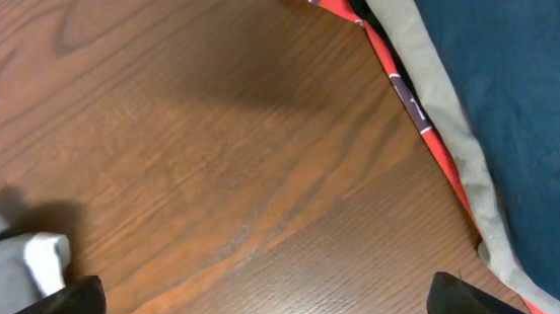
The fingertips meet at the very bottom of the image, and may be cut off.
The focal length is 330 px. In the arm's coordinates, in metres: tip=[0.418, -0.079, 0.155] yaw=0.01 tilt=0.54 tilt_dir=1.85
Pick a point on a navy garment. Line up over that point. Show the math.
Navy garment: at (513, 45)
Where the gripper would land: (298, 245)
Error right in the picture ≈ 0.129 m
Error up in the picture ≈ 0.123 m
Picture right, in the arm's axes = (cos(yaw), sin(yaw)) = (cos(0.01), sin(0.01)) = (1.000, 0.010)
Picture up, in the arm's axes = (-sin(yaw), cos(yaw)) = (-0.010, 1.000)
Move = error right × picture right + error up × picture up = 0.129 × (1.000, 0.010) + 0.123 × (-0.010, 1.000) = (0.128, 0.124) m
New position = tip + move = (0.418, -0.079) + (0.128, 0.124) = (0.546, 0.045) m
Distance to move = √(0.128² + 0.124²) = 0.178 m
Lined up before moving (within 0.02 m)? 0.178 ≥ 0.02, so no
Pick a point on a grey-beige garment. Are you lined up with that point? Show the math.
Grey-beige garment: at (441, 95)
Where the gripper would land: (298, 245)
Error right in the picture ≈ 0.095 m
Error up in the picture ≈ 0.100 m
Picture right, in the arm's axes = (cos(yaw), sin(yaw)) = (cos(0.01), sin(0.01)) = (1.000, 0.010)
Picture up, in the arm's axes = (-sin(yaw), cos(yaw)) = (-0.010, 1.000)
Move = error right × picture right + error up × picture up = 0.095 × (1.000, 0.010) + 0.100 × (-0.010, 1.000) = (0.094, 0.101) m
New position = tip + move = (0.418, -0.079) + (0.094, 0.101) = (0.512, 0.022) m
Distance to move = √(0.094² + 0.101²) = 0.138 m
Lined up (within 0.02 m)? 0.138 ≥ 0.02, so no
